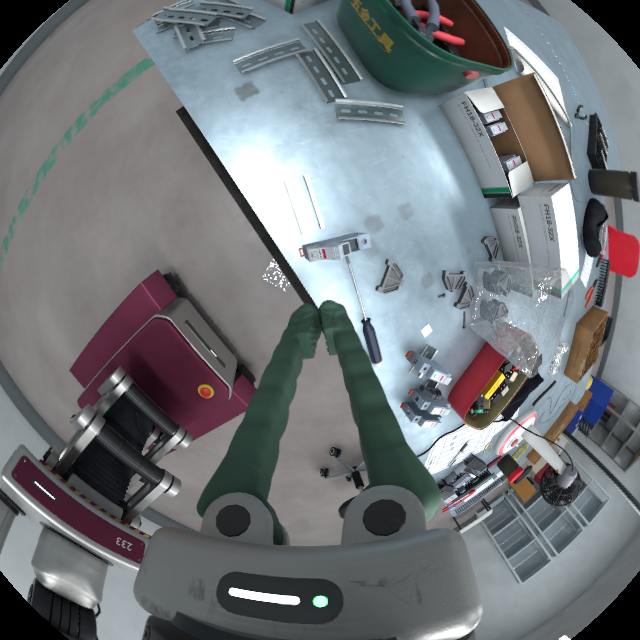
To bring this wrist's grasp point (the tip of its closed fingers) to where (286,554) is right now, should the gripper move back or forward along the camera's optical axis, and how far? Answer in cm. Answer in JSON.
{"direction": "back", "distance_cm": 14.8}

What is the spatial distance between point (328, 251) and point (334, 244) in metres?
0.013

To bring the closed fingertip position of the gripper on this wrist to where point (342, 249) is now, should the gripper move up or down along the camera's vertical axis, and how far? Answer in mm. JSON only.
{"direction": "up", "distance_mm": 73}

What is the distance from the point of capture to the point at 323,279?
0.336 m

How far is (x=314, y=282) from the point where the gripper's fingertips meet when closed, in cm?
17.0

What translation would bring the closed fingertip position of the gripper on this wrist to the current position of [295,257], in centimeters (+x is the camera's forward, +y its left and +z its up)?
(14.5, 3.3, 8.3)

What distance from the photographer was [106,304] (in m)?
0.710

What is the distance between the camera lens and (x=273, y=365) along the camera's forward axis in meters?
0.112

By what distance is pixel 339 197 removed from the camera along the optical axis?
0.299 m

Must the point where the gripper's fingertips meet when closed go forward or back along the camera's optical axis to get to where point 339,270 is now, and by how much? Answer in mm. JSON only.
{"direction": "forward", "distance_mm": 162}

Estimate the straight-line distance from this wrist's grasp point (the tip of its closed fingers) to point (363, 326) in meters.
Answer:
0.201

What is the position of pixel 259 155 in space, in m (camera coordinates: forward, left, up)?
(0.260, 0.078, 0.212)

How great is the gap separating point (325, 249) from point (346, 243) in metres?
0.023

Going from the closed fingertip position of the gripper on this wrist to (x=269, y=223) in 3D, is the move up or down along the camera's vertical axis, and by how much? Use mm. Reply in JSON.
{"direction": "up", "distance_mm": 125}

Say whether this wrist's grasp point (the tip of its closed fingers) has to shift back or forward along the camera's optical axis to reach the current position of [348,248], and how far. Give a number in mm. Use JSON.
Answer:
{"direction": "forward", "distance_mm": 82}

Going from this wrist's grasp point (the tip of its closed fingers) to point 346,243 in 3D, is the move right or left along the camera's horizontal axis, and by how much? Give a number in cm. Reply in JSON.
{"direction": "right", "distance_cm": 2.8}

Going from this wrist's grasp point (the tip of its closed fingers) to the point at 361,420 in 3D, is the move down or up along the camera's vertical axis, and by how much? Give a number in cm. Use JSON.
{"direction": "down", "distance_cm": 3.2}

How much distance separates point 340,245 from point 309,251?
4.2 cm

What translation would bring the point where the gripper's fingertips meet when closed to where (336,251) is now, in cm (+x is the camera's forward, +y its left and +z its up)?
(6.5, -1.7, 6.9)

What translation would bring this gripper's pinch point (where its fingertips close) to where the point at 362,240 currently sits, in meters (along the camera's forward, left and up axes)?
(0.111, -0.052, 0.097)
